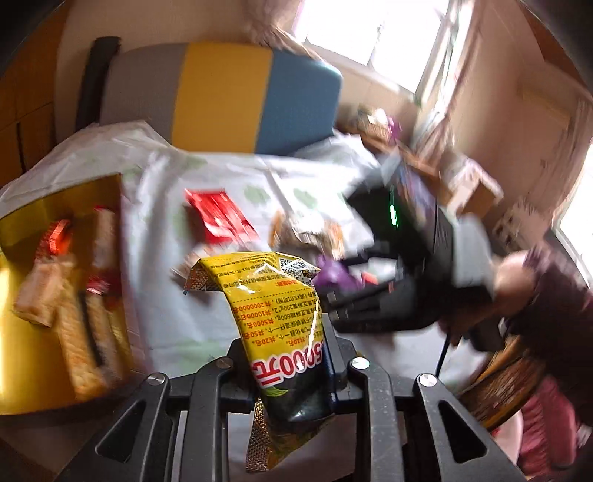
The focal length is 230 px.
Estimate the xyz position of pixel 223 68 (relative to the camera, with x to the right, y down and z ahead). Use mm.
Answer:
(-280, -792, 666)

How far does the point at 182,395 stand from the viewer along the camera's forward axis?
0.202 ft

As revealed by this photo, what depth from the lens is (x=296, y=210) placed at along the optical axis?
1.176 feet

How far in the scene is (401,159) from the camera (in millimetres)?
147

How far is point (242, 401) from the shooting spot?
0.208 feet

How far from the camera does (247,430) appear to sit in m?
0.129

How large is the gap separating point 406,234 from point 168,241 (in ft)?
0.773

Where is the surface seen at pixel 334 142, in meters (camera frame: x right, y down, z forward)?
(0.197, -0.529, 0.932)

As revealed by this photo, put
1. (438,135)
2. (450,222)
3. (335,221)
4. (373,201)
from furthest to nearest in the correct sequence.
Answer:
(438,135) → (335,221) → (450,222) → (373,201)

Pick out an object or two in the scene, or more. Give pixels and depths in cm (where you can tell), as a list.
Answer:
- gold-lined maroon box (45, 208)
- yellow snack packet (274, 300): 8.7 cm

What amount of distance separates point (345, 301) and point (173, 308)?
0.492ft

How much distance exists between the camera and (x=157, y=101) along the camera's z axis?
2.135 feet

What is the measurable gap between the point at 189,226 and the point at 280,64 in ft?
3.095

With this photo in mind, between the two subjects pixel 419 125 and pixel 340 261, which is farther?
pixel 419 125

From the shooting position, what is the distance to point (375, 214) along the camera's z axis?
0.120 metres

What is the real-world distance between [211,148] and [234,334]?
0.922 metres

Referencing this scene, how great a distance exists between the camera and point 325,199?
0.421 m

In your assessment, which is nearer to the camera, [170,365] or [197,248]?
[170,365]
